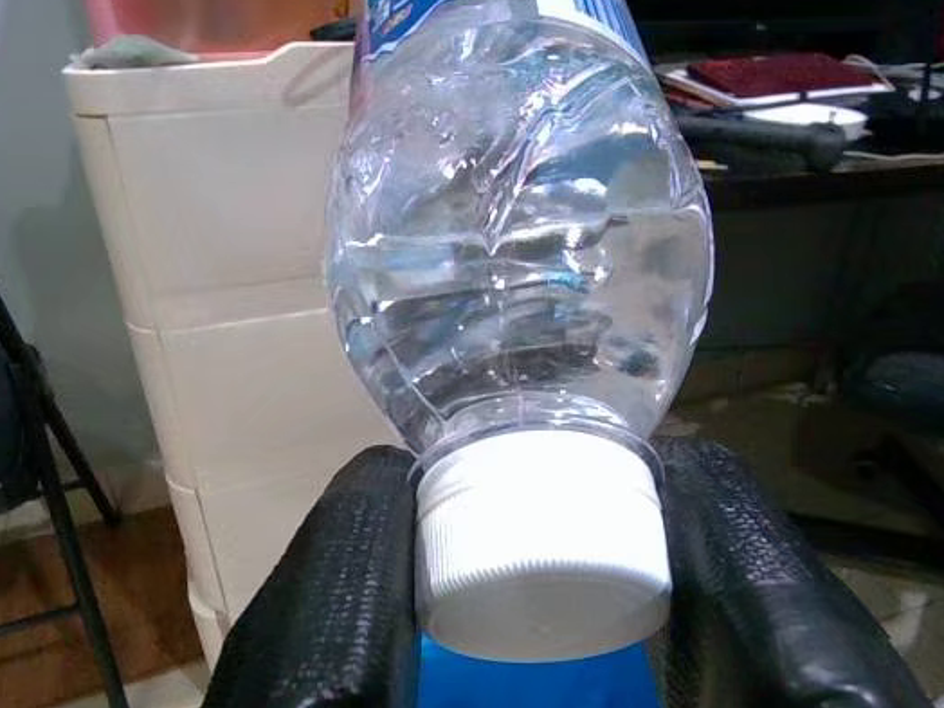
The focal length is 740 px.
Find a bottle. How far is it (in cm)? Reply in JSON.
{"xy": [517, 269], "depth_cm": 9.4}
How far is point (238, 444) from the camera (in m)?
0.69
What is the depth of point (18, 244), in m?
0.96
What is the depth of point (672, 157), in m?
0.10
